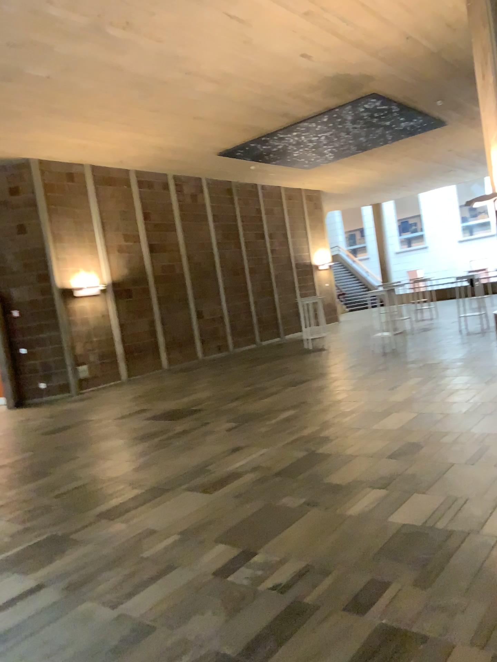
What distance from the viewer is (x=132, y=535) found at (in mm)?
3635

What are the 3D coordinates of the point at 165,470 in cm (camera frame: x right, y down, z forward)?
(-74, 125, 485)

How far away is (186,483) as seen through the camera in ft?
14.7

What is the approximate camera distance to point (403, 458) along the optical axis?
14.1ft

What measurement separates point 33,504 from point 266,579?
2.55 meters

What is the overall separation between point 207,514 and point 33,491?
1.92 meters

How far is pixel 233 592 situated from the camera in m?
2.74

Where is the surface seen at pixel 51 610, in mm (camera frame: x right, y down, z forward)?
(-1017, 1448, 2826)

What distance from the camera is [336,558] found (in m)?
2.91

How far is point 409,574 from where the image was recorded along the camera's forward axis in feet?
8.71

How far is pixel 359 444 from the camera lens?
15.7 feet

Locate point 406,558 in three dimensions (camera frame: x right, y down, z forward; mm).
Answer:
(800, 1171, 2801)

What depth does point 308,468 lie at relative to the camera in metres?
4.41

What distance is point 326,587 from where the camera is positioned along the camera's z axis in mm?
2645

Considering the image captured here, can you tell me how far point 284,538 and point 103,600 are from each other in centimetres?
106
